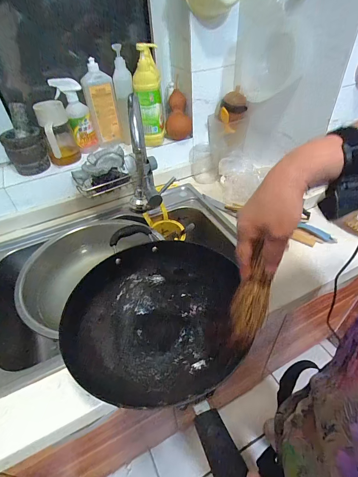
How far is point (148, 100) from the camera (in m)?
0.761
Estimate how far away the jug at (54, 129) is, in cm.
77.7
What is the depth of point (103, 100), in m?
0.809
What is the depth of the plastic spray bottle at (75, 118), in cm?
81.1
